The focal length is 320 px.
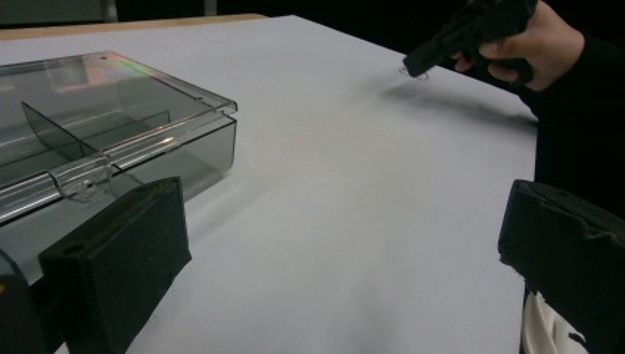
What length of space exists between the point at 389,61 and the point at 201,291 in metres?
0.50

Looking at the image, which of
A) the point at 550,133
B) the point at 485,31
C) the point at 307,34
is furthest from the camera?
the point at 307,34

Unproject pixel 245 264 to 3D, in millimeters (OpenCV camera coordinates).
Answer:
(-35, 46, 169)

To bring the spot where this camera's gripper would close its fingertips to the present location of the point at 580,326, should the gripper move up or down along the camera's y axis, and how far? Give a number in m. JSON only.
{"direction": "down", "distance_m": 0.022}

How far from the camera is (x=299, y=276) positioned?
169 millimetres

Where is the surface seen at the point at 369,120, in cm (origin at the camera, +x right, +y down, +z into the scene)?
(6.0, -6.1, 34.0)

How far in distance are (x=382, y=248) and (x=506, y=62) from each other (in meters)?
0.29

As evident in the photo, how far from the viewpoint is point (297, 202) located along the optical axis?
0.705 ft

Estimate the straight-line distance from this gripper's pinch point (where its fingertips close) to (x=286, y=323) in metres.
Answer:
0.07

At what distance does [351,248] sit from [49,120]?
19.8 cm

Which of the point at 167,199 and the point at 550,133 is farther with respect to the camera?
the point at 550,133

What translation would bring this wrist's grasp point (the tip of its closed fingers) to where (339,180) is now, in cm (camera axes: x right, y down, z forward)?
(1.1, -0.5, 13.1)

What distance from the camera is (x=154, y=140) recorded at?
15.4 centimetres

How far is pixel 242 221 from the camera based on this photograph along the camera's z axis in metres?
0.19

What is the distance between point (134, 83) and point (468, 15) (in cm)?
34.0

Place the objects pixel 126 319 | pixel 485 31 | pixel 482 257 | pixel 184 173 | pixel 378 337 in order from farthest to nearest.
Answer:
pixel 485 31 > pixel 482 257 > pixel 184 173 > pixel 378 337 > pixel 126 319

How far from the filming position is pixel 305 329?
14.7cm

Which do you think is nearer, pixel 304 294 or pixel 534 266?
pixel 534 266

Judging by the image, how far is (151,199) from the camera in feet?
0.23

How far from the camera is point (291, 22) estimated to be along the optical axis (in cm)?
62.8

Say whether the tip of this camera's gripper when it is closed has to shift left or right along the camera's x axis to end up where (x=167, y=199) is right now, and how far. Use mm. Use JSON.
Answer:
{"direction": "left", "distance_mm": 44}

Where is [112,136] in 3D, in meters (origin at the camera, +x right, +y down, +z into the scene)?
(-0.143, -0.029, 0.227)

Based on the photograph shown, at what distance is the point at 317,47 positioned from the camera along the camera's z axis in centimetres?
51.9

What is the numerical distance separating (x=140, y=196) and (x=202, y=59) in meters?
0.36

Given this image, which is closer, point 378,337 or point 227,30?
point 378,337

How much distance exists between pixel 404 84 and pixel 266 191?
0.32 metres

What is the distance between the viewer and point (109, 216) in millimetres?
65
